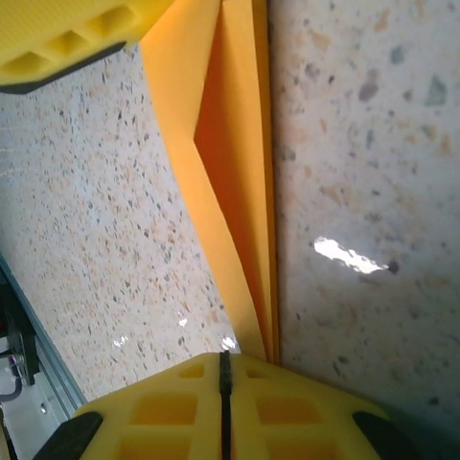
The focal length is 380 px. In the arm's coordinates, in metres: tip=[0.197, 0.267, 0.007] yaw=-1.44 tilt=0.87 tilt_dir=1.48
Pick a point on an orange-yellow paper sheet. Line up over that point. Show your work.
Orange-yellow paper sheet: pixel (205, 50)
Going straight down, the gripper lands at: (241, 364)
Error right in the image ≈ -0.004 m
Error up in the image ≈ 0.073 m
Image right, in the arm's axes = (cos(yaw), sin(yaw)) = (cos(-1.44), sin(-1.44)) = (0.130, -0.991)
Image up, in the arm's axes = (-sin(yaw), cos(yaw)) = (0.991, 0.130)
Move = error right · image right + error up · image up = -0.004 · (0.130, -0.991) + 0.073 · (0.991, 0.130) = (0.072, 0.013) m
New position = tip + move = (0.197, 0.267) + (0.072, 0.013) = (0.269, 0.280) m
Distance to move = √(0.072² + 0.013²) = 0.073 m
Lined up to begin with (within 0.02 m)? 0.073 ≥ 0.02, so no
